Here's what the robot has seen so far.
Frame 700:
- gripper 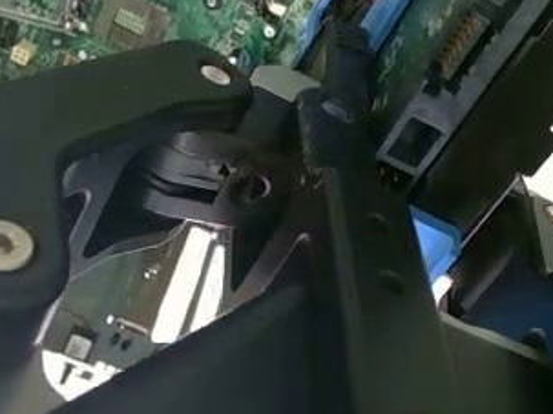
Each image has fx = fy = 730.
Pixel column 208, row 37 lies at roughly 44.8 centimetres from the camera.
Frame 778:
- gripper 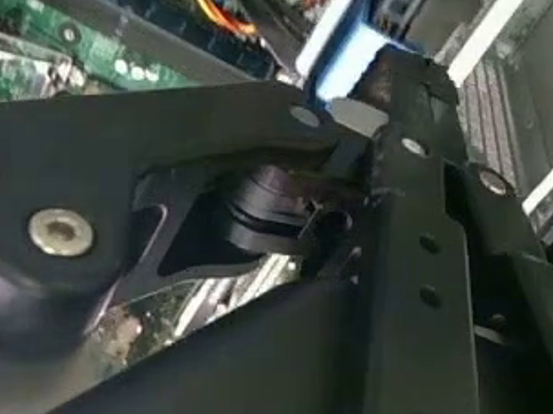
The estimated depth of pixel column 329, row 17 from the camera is 20.6 centimetres.
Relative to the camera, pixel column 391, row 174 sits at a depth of 10.7 centimetres.
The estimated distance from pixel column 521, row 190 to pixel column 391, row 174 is 16.3 centimetres.
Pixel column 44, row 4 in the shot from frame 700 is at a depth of 45.0 centimetres.
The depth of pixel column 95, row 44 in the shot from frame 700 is 46.3 centimetres.
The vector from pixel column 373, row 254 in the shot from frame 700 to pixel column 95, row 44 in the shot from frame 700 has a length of 41.4 centimetres.
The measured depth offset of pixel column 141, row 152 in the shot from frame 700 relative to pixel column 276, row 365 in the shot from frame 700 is 2.6 centimetres.
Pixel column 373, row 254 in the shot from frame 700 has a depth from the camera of 8.3 centimetres.
